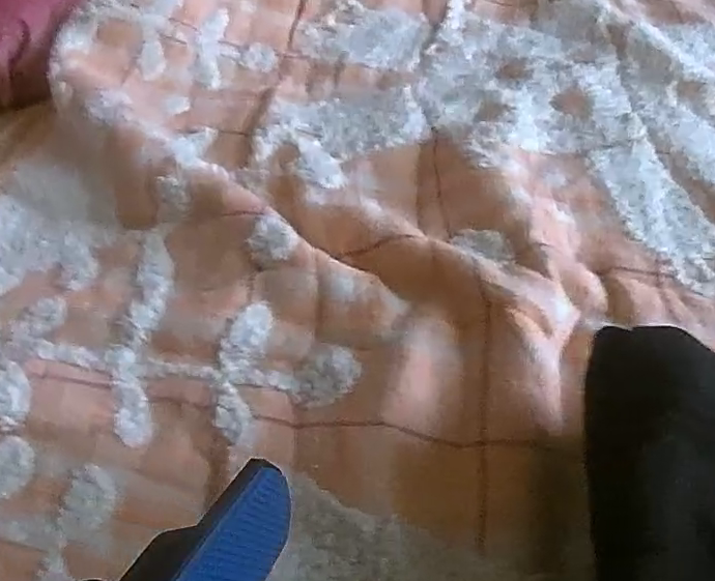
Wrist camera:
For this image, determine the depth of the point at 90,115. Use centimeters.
25.0

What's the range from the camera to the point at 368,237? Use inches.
8.4

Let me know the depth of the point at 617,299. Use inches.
7.8

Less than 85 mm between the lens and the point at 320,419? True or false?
false

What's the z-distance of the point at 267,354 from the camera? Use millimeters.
187

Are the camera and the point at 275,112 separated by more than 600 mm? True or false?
false

